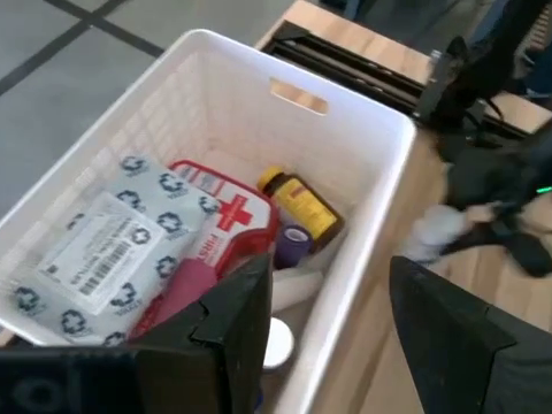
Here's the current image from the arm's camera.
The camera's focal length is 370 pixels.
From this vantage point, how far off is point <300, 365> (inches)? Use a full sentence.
From where the picture was taken, point <300, 365> is about 14 in away.
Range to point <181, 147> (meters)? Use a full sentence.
In camera coordinates, point <181, 147> has a depth of 0.54 m.
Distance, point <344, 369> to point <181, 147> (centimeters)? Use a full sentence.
The actual distance between point <344, 369> and point <181, 147> is close to 38 cm.
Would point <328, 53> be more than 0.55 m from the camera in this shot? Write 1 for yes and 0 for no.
1
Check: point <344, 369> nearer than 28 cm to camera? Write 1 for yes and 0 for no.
0
